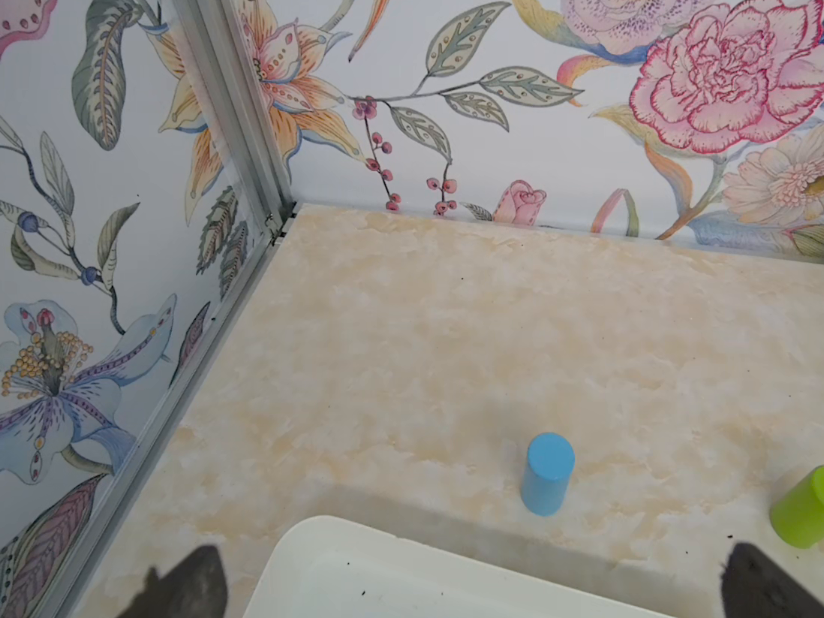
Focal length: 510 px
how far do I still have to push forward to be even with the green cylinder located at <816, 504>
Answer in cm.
15.2 cm
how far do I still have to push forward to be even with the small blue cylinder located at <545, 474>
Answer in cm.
16.4 cm
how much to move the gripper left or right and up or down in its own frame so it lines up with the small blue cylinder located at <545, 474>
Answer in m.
0.041 m to the right / 0.145 m down
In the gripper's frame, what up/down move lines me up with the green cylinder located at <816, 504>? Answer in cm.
15.6 cm down
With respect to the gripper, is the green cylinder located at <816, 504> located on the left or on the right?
Right
